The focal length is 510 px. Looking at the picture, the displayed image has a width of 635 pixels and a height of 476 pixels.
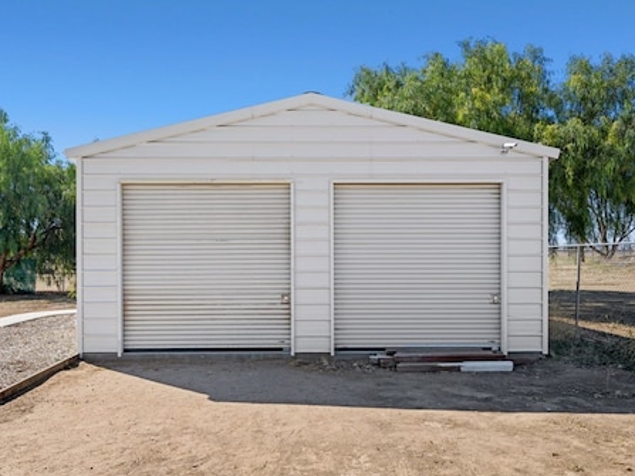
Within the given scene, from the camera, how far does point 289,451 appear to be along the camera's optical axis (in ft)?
13.1

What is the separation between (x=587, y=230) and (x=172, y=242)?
11.3 metres

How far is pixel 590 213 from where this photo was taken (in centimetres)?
1408

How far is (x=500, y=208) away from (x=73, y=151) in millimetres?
6444

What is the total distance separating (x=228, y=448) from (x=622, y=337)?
7.62 meters

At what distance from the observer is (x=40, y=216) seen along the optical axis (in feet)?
65.7

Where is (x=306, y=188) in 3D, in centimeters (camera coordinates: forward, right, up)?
(780, -18, 75)

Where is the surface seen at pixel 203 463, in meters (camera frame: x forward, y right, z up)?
(3.70, -0.84, -1.66)

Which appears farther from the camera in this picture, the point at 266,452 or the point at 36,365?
the point at 36,365

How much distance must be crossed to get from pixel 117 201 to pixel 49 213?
593 inches

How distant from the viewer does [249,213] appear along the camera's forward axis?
791 centimetres

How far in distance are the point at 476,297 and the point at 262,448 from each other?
4.95 metres

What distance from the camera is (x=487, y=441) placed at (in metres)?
4.28

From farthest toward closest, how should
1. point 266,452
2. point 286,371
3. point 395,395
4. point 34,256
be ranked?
point 34,256, point 286,371, point 395,395, point 266,452

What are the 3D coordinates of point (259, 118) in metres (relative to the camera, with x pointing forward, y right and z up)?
(7.79, -0.89, 1.80)

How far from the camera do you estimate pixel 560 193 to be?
13464 mm

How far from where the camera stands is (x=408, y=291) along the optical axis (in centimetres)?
800

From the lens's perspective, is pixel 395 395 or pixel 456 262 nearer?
pixel 395 395

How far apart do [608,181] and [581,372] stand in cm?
772

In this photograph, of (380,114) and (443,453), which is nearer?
(443,453)

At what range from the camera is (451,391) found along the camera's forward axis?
19.6ft

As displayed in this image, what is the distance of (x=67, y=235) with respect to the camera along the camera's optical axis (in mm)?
20890

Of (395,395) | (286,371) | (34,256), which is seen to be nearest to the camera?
(395,395)
